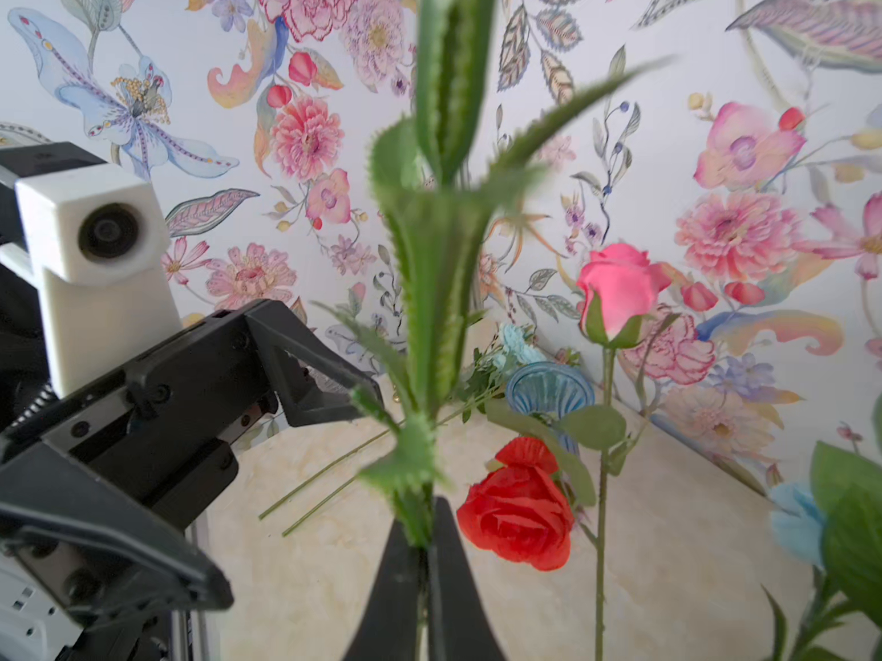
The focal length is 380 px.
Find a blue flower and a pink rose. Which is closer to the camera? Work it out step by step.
Blue flower: at (797, 523), depth ≈ 20.1 cm
Pink rose: at (622, 278), depth ≈ 23.4 cm
Depths: 20.1 < 23.4
Answer: blue flower
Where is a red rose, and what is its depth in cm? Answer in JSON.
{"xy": [516, 518], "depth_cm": 26.0}
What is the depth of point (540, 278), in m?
0.76
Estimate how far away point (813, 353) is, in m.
0.42
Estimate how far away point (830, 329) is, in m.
0.40
